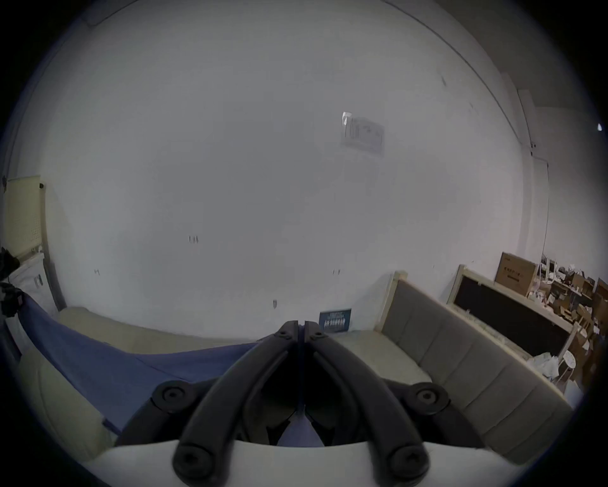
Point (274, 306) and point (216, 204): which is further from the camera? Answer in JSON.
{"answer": "point (274, 306)"}
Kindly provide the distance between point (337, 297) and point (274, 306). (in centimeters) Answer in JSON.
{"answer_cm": 29.7}
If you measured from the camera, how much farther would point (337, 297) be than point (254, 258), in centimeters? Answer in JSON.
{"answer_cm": 13.9}
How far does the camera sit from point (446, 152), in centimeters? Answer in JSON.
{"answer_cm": 79.0}
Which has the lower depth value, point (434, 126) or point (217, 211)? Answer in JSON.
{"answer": "point (217, 211)"}
